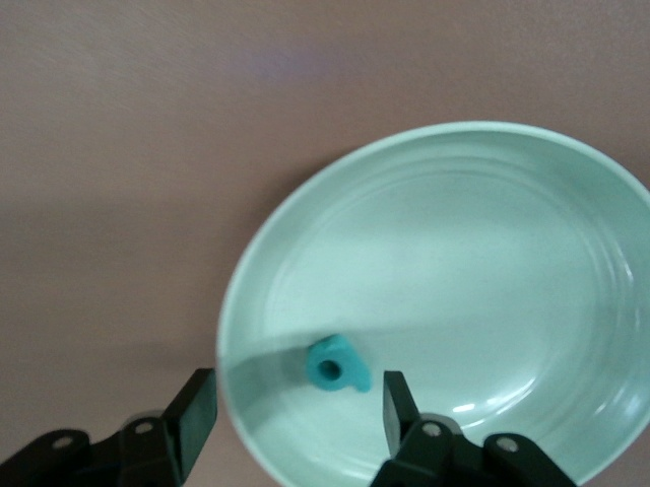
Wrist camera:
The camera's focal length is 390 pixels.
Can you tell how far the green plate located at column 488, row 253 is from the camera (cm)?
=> The green plate located at column 488, row 253 sits about 17.5 centimetres away.
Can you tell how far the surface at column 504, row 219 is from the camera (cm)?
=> The surface at column 504, row 219 sits about 17.0 centimetres away.
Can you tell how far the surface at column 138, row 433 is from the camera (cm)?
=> The surface at column 138, row 433 sits about 10.9 centimetres away.
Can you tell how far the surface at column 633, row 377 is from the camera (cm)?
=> The surface at column 633, row 377 sits about 18.0 centimetres away.
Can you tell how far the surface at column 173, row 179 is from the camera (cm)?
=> The surface at column 173, row 179 sits about 16.7 centimetres away.
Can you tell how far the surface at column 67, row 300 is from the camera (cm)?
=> The surface at column 67, row 300 sits about 18.5 centimetres away.
